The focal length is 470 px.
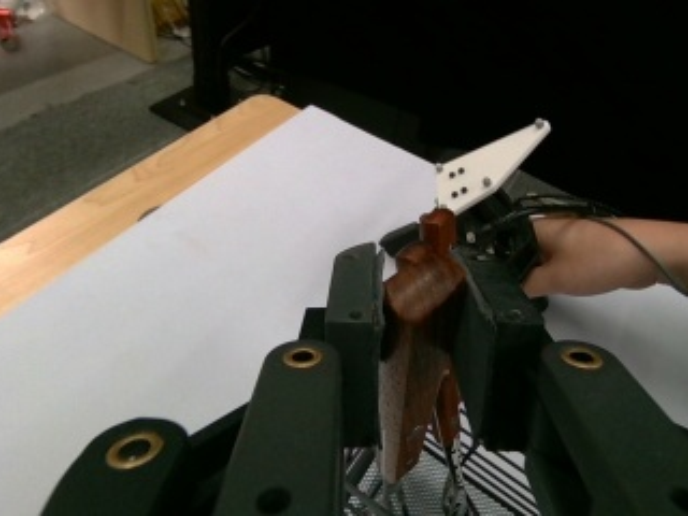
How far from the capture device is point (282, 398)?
61mm

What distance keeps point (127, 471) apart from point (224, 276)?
1.152ft

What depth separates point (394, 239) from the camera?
0.415 meters

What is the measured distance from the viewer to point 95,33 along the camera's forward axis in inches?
76.40

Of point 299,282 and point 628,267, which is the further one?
point 299,282

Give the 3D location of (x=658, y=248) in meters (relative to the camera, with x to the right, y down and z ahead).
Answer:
(0.216, -0.007, 0.304)

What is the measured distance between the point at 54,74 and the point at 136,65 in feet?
0.907

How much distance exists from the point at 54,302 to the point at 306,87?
1327mm

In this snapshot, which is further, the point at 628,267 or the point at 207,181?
the point at 207,181

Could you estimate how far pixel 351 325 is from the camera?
3.00 inches

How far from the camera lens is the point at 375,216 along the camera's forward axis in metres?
0.468

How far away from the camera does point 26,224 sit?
1.259 meters

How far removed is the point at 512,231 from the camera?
1.046ft

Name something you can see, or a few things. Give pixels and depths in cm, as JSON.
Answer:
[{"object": "brown wooden-handled utensil", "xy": [418, 323], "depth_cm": 9.0}]

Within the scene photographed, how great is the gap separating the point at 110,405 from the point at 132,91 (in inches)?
65.99

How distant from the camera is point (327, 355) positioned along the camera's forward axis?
0.070 meters

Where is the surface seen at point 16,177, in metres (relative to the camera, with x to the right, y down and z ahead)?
(-0.928, -0.229, 1.365)

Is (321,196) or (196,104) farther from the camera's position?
(196,104)
